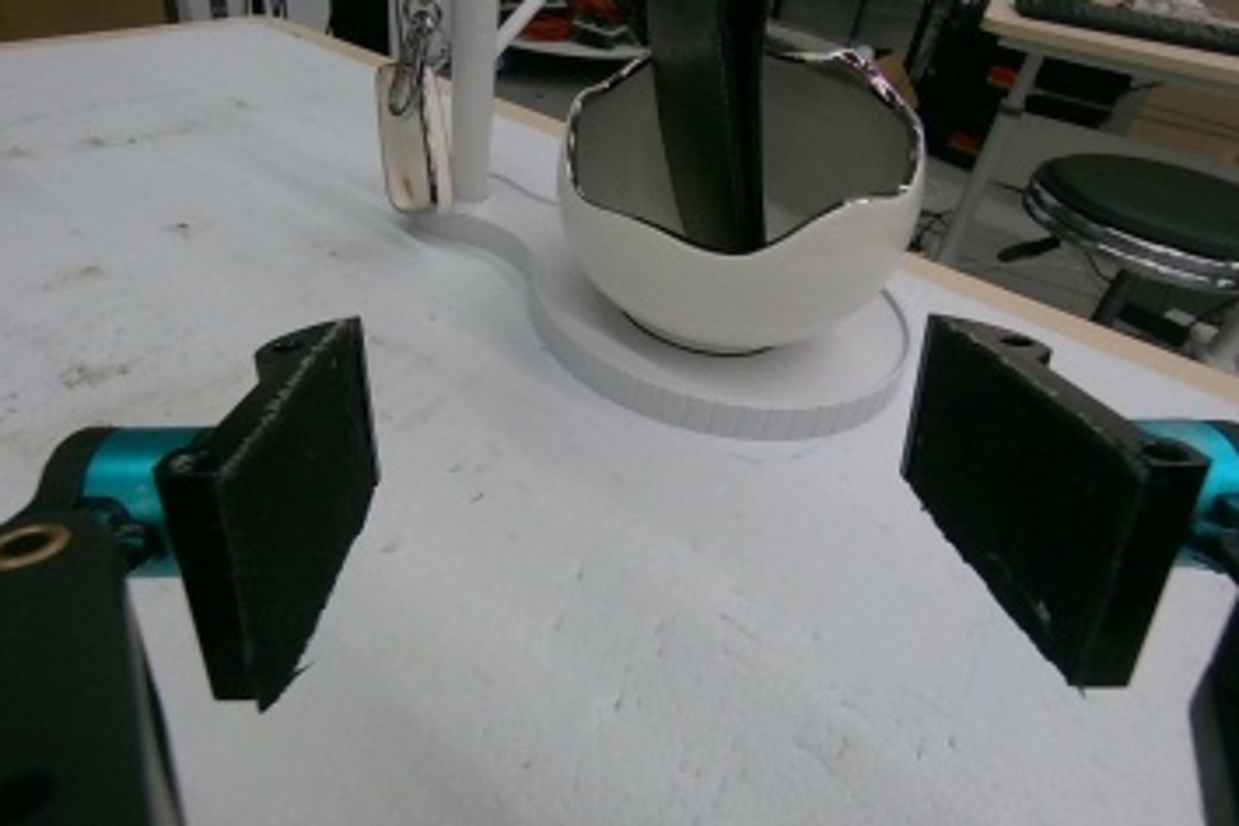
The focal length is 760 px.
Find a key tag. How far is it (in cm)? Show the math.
Pixel: (407, 103)
Endpoints: (376, 103), (438, 99)
Size in pixels = sqrt((438 - 376)^2 + (103 - 99)^2) = 62 px
Physical size ≈ 2.8 cm
Depth = focal length * physical size / size in pixels = 760 * 2.8 / 62 = 34.3 cm
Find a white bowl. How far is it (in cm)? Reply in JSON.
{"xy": [722, 302], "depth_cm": 25.6}
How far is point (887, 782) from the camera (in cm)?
18.5
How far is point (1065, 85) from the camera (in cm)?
216.1
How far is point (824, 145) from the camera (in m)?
0.30
